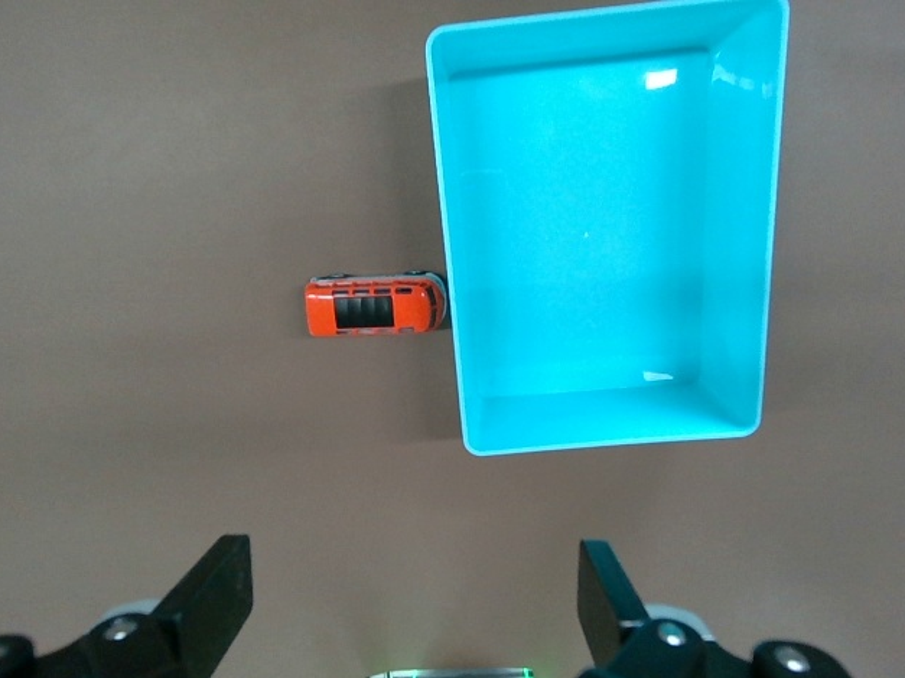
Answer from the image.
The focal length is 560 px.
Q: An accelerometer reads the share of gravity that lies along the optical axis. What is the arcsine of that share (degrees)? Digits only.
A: 74
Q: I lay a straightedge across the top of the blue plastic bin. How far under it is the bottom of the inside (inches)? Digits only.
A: 4.4
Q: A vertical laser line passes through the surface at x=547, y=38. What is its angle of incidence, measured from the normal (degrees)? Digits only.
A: 87
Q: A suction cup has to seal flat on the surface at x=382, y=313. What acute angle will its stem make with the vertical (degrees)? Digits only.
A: 1
